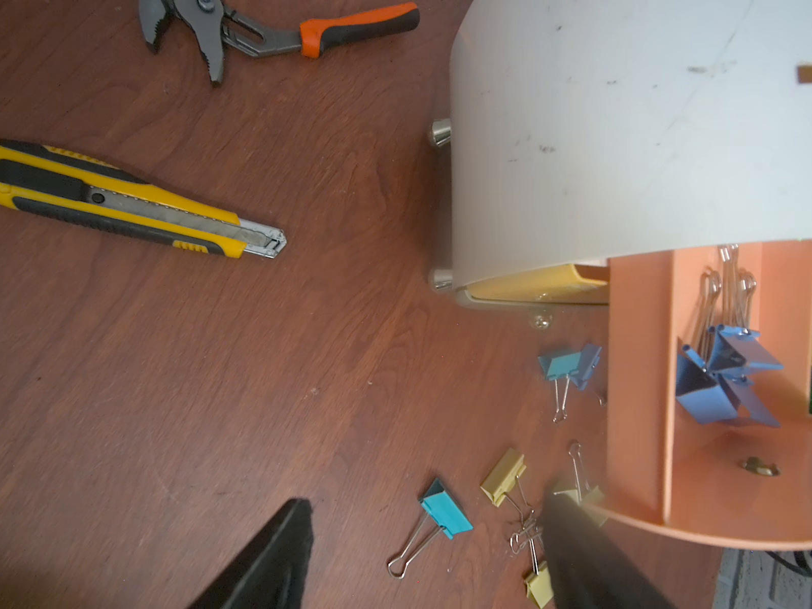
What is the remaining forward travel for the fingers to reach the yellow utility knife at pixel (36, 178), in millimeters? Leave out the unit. 130
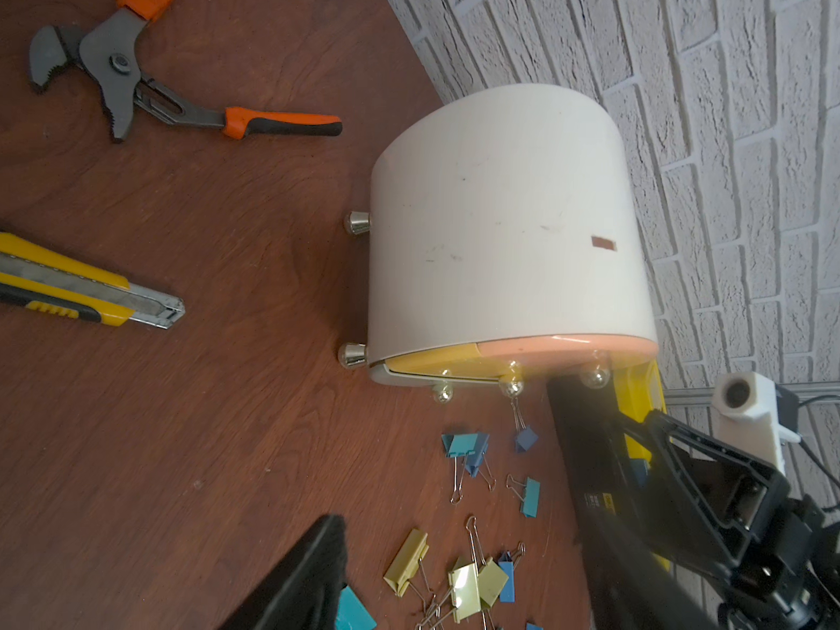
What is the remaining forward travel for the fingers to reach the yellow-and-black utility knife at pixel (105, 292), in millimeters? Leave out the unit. 126
